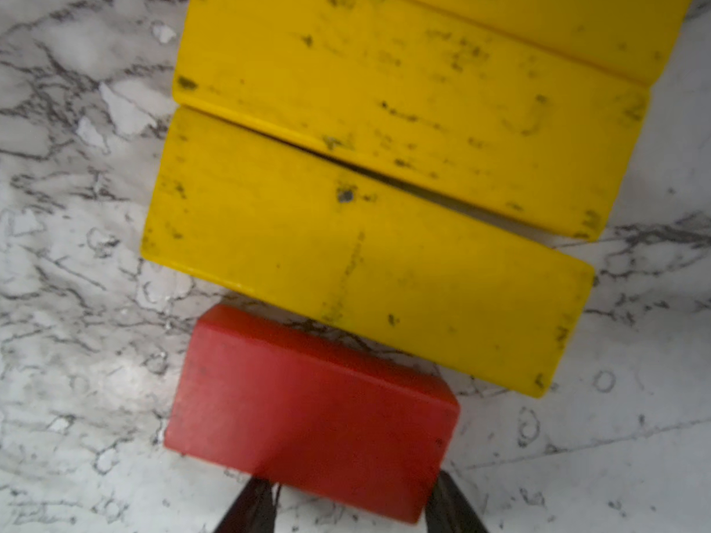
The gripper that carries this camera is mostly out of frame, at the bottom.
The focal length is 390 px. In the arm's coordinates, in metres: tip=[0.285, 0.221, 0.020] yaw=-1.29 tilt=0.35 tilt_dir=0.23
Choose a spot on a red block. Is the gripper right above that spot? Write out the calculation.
Red block: pixel (310, 416)
Going straight down, the gripper lands at: (356, 501)
Offset right in the image ≈ -0.010 m
Offset up in the image ≈ 0.024 m
Image right, in the arm's axes = (cos(yaw), sin(yaw)) = (cos(-1.29), sin(-1.29)) = (0.277, -0.961)
Image up, in the arm's axes = (-sin(yaw), cos(yaw)) = (0.961, 0.277)
Move = offset right · image right + offset up · image up = -0.010 · (0.277, -0.961) + 0.024 · (0.961, 0.277) = (0.020, 0.016) m
Goal = tip + move = (0.285, 0.221) + (0.020, 0.016) = (0.305, 0.237) m
Length of the move = √(0.020² + 0.016²) = 0.026 m
Lined up (within 0.02 m)? 0.026 ≥ 0.02, so no
